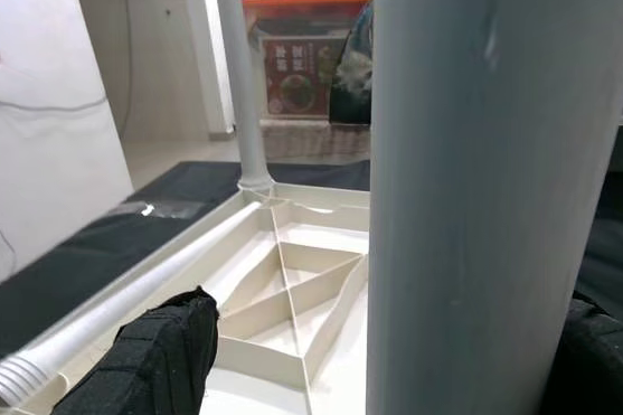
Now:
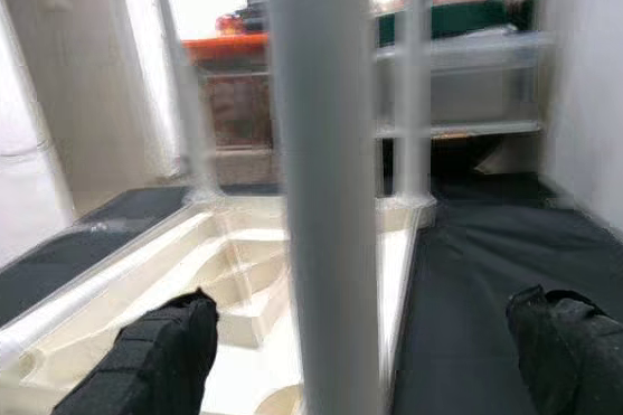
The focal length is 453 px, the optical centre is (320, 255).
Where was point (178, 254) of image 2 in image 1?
[223, 254]
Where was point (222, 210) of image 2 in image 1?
[269, 202]
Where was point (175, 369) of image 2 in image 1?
on the gripper
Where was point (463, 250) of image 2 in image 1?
hidden
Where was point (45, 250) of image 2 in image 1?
[89, 235]
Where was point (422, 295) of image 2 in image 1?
hidden
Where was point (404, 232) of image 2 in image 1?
hidden
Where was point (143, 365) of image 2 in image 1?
on the gripper
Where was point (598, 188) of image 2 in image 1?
out of view
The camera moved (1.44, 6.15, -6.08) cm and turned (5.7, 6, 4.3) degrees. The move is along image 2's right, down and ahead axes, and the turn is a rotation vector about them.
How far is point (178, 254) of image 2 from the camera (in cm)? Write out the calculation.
In image 1: (223, 254)
Lens distortion: small
Corrected for the turn = (223, 254) rotated by (-5.7, -6, -4.3) degrees = (173, 309)
Shift in y = 309 − 254 = 55 px
Pixels from centre = 309 − 255 = 54 px
Depth = (focal length × move down − pixels from centre × move ahead) / shift = (453 × 6.15 − 54 × (-6.08)) / 55 = (2785.95 − (-328.32)) / 55 = 3114.27 / 55 = 56.6 cm
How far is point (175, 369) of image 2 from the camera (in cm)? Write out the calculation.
In image 1: it moves with the camera, so can't triangulate
Estimated depth ≈ 8.1 cm
